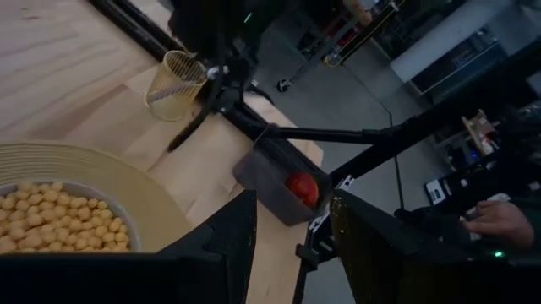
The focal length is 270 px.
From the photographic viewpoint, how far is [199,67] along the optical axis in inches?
19.98

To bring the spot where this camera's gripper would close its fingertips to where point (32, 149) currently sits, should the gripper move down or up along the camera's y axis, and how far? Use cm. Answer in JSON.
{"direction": "up", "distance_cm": 2.6}

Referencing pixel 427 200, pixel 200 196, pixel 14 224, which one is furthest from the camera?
pixel 427 200

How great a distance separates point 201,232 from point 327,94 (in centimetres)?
340.2

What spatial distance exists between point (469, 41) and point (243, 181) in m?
6.104

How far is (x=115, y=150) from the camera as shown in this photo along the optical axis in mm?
423

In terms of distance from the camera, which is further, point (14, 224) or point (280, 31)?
point (280, 31)

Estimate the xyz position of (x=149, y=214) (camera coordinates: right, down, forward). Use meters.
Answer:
(-0.182, 0.089, 0.403)

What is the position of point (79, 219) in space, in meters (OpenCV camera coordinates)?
(-0.204, 0.068, 0.286)

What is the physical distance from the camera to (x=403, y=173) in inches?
140.30

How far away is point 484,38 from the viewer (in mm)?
4840

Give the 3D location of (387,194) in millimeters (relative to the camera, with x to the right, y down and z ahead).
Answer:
(1240, 431, 2936)

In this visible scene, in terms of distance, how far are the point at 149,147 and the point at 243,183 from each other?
190mm

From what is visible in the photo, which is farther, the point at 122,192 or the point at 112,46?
the point at 112,46

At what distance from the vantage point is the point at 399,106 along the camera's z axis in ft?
15.868

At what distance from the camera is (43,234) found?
252 mm

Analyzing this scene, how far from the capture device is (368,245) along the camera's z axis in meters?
0.074

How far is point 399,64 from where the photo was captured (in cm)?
539.1

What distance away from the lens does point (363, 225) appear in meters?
0.075

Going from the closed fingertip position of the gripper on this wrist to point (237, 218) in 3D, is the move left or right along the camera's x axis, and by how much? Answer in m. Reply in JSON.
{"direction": "left", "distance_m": 0.020}

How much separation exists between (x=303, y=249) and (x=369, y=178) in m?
2.508

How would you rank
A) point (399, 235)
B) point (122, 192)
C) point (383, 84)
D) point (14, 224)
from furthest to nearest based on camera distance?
point (383, 84)
point (122, 192)
point (14, 224)
point (399, 235)

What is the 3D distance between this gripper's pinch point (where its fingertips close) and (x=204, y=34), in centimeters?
28.8

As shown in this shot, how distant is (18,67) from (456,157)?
5.485m

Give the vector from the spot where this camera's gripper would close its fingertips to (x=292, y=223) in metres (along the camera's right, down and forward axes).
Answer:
(0.030, 0.122, 0.453)

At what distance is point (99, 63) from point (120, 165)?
0.693 ft

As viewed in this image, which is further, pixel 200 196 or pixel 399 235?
pixel 200 196
